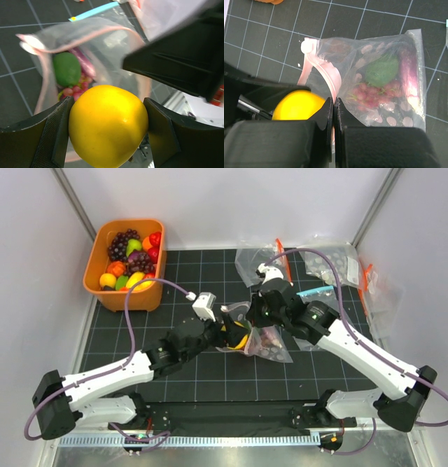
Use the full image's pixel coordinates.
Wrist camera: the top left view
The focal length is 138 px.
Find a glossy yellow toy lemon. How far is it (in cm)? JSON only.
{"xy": [108, 136], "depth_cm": 10.4}
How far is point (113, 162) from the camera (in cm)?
10.5
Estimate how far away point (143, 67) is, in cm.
13.8
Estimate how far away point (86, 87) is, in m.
0.35
